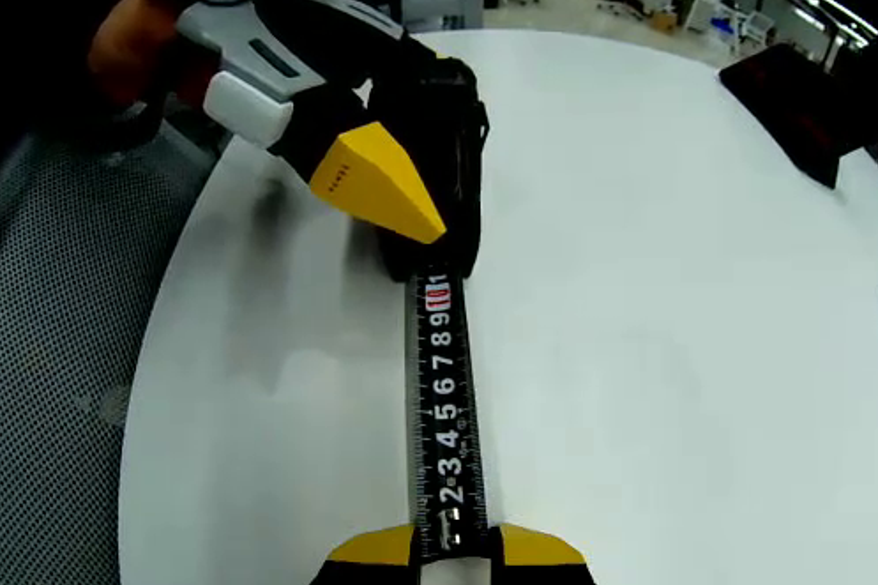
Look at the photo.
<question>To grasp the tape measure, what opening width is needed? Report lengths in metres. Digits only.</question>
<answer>0.023</answer>
